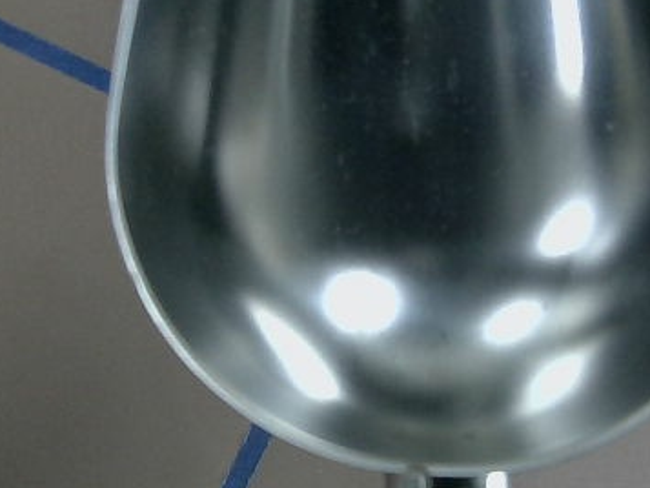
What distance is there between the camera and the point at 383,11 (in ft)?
0.500

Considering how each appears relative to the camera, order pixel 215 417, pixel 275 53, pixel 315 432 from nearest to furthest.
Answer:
pixel 315 432 < pixel 275 53 < pixel 215 417

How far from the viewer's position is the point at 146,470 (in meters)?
0.345

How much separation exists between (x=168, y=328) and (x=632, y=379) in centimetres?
7.9

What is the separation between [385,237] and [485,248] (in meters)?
0.018

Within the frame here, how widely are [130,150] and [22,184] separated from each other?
8.85 inches

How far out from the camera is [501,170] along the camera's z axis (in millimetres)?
148

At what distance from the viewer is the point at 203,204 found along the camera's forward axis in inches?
5.95

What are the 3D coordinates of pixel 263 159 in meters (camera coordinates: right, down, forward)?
(-0.011, -0.015, 0.151)

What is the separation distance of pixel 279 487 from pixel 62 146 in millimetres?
170

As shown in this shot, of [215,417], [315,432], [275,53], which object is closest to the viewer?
[315,432]

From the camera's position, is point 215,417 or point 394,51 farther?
point 215,417

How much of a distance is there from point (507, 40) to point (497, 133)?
0.058 ft

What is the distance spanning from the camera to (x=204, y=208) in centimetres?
15.1

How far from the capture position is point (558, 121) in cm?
15.0

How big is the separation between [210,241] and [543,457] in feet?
0.221

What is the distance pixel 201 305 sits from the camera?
14.5 cm

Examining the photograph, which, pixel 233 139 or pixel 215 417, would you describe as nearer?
pixel 233 139

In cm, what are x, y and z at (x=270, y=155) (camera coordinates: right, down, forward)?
(-1.0, -1.6, 15.1)

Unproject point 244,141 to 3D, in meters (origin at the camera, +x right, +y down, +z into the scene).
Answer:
(-0.014, -0.018, 0.152)

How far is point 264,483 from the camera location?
0.348m

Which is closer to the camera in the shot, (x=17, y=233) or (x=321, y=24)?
(x=321, y=24)

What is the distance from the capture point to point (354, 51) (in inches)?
5.96
